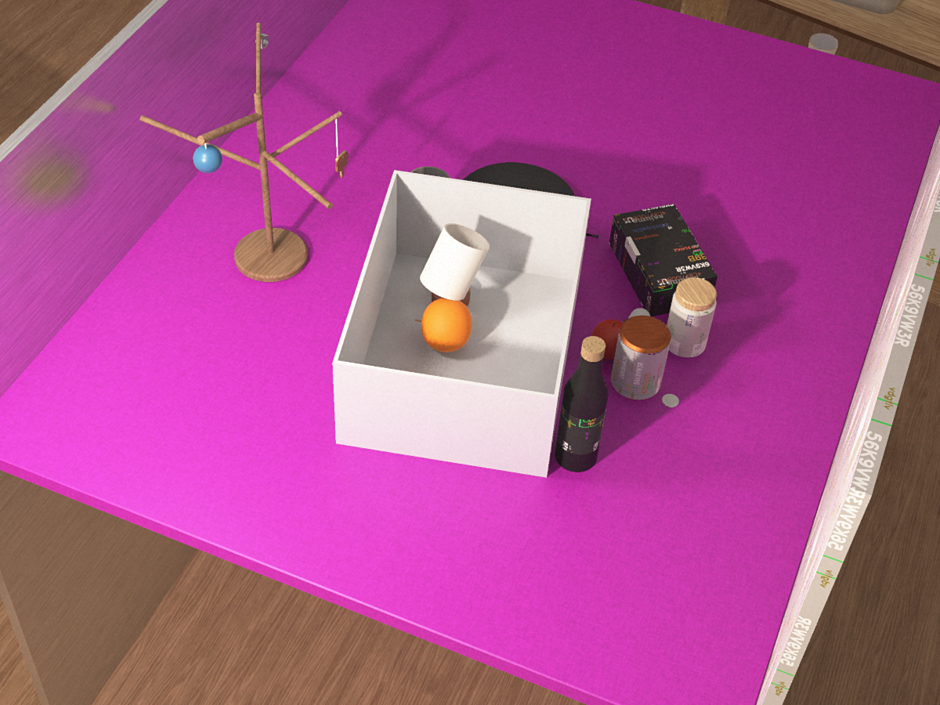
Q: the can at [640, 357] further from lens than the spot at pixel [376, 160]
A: nope
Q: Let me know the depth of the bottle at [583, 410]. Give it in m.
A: Looking through the camera, the bottle at [583, 410] is about 1.86 m away.
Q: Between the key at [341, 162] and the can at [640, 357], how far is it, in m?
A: The Euclidean distance from the can at [640, 357] to the key at [341, 162] measures 0.55 m.
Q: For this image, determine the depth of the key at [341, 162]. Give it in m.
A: The distance from the camera to the key at [341, 162] is 2.13 m.
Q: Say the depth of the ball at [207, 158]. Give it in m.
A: The ball at [207, 158] lies at roughly 1.92 m from the camera.
